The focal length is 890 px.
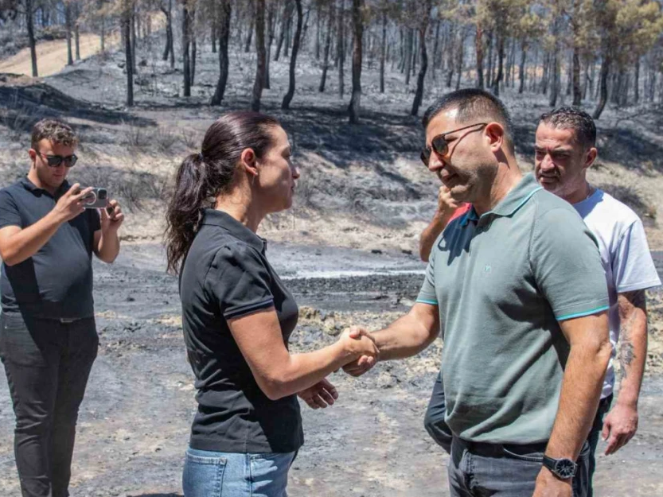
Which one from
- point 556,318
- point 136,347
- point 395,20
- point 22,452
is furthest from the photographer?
point 395,20

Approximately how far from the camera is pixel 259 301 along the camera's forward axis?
2.30m

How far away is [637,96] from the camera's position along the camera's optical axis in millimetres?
61529

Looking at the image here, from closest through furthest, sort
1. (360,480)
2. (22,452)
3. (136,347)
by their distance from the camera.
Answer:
(22,452), (360,480), (136,347)

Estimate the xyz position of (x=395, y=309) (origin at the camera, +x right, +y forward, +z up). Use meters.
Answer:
(0.85, 11.70, -0.80)

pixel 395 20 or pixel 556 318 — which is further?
pixel 395 20

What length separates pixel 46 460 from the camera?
13.1 feet

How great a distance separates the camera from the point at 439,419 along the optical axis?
10.7 ft

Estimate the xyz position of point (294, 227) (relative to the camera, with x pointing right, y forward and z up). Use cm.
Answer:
(-99, 2369, 57)

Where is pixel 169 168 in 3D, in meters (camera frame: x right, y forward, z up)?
(-4.51, 24.93, 2.23)

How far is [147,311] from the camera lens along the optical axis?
1189 cm

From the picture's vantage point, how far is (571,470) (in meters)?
2.22

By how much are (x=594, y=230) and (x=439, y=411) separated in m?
0.86

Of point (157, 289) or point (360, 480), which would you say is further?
point (157, 289)

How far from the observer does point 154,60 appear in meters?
55.4

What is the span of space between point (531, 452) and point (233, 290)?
0.89 m

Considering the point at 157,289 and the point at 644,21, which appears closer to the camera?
the point at 157,289

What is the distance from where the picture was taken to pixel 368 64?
64.1 meters

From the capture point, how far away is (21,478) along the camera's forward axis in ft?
13.0

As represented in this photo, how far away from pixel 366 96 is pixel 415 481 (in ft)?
136

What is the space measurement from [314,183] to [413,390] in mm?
19172

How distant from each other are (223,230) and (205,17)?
105 feet

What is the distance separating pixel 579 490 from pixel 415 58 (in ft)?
222
